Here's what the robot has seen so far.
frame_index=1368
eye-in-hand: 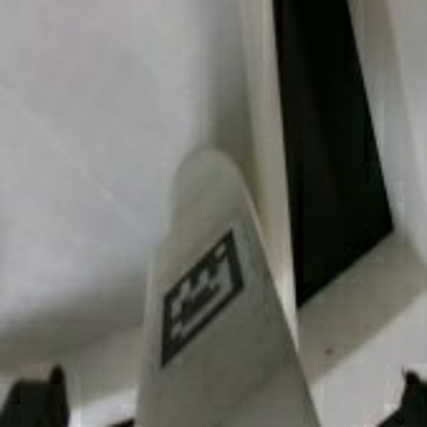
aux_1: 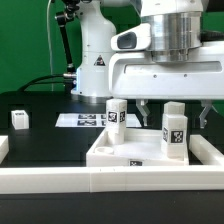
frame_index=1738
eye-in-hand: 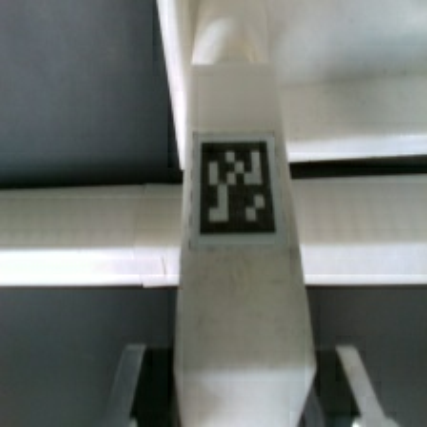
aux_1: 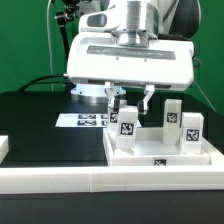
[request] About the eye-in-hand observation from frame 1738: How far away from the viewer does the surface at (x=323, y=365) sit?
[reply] Somewhere near 8.7 cm.
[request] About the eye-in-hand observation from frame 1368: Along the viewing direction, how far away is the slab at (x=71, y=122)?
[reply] About 14.7 cm from the camera.
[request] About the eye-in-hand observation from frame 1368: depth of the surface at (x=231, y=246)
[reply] That's 9.8 cm.
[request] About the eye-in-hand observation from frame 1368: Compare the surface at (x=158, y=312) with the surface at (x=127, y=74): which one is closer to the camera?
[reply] The surface at (x=158, y=312) is closer.
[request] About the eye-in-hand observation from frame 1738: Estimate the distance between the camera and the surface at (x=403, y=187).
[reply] About 16.2 cm from the camera.
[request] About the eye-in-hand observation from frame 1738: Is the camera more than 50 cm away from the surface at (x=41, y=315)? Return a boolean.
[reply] False
